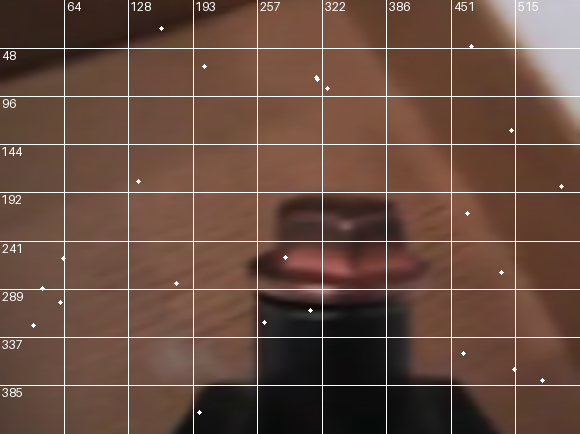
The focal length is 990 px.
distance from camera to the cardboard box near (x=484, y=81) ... 0.228 m
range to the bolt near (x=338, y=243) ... 0.102 m
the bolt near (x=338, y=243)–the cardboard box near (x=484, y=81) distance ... 0.136 m
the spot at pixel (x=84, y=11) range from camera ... 0.231 m
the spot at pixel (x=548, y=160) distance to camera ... 0.219 m
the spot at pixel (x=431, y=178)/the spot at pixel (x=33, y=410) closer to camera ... The spot at pixel (x=33, y=410)
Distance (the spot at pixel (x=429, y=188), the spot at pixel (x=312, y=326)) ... 0.150 m
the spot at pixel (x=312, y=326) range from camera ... 0.101 m
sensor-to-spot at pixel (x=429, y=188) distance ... 0.246 m
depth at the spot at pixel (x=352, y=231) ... 0.102 m
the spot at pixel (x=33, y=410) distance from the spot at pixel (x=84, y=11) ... 0.091 m
